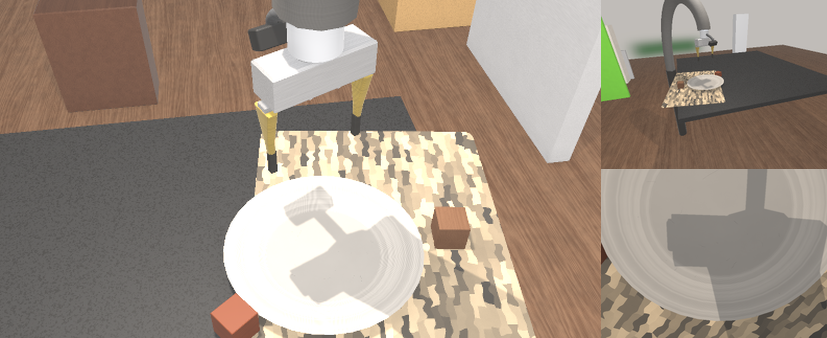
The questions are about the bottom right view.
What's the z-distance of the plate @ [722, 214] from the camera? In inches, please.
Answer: 11.0
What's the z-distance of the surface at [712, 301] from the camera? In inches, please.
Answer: 12.5
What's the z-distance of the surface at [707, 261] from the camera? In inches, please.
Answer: 12.0
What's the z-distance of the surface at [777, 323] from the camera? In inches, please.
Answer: 13.7
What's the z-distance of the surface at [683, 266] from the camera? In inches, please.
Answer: 12.1
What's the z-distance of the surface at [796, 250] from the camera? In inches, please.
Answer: 11.5
